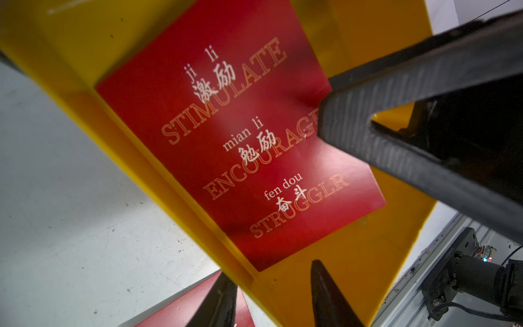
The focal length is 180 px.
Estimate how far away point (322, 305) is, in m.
0.072
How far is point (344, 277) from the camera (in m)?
0.118
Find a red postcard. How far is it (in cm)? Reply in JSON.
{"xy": [216, 96], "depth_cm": 9.4}
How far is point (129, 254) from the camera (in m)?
0.156
